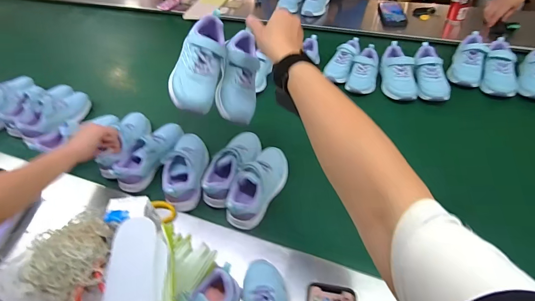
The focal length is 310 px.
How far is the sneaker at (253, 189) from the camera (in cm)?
64.5
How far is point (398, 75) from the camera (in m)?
0.84
